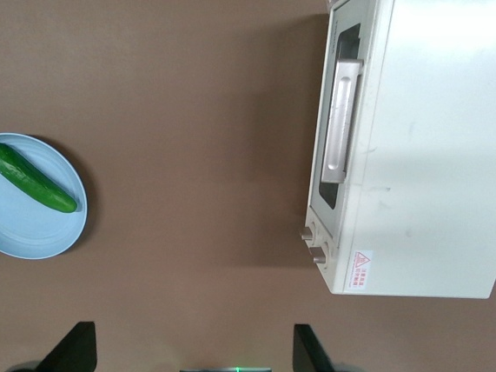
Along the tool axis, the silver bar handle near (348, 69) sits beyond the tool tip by 22.0 cm.
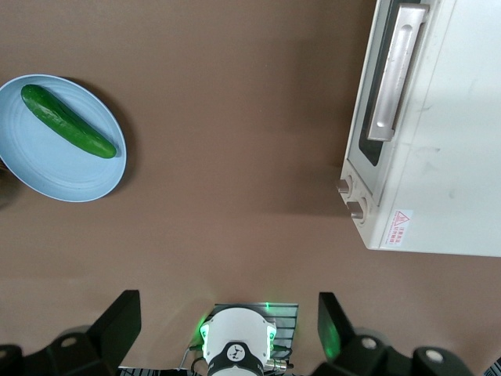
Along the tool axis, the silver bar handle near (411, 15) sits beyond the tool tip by 15.6 cm.
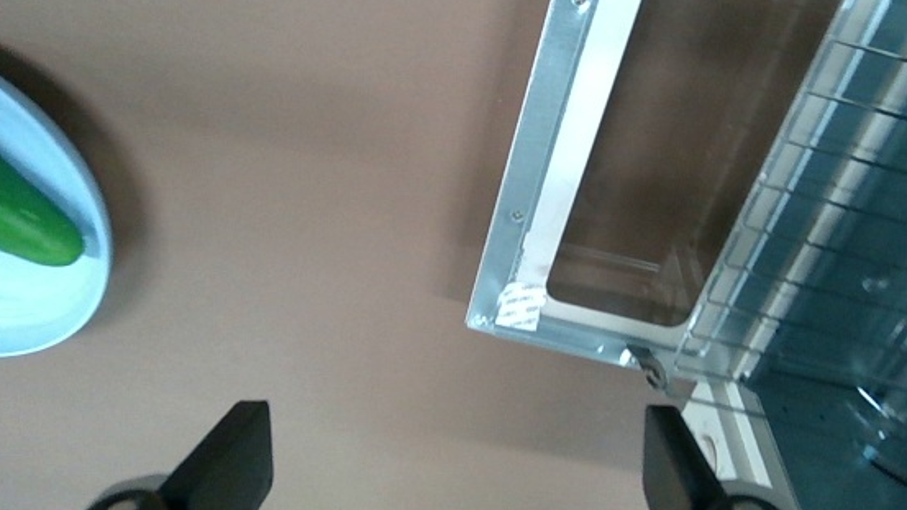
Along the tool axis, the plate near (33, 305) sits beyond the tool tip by 25.5 cm.
